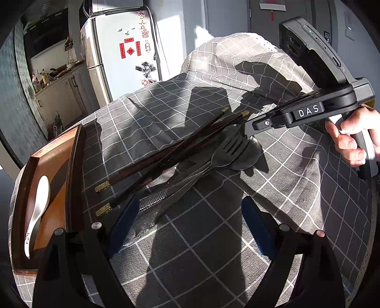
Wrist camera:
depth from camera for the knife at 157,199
14.8 centimeters
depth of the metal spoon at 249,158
16.8 centimeters
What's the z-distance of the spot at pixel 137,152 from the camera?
19.9 centimeters
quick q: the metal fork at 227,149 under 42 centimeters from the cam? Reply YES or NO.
YES
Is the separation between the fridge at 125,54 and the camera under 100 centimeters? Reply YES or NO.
YES
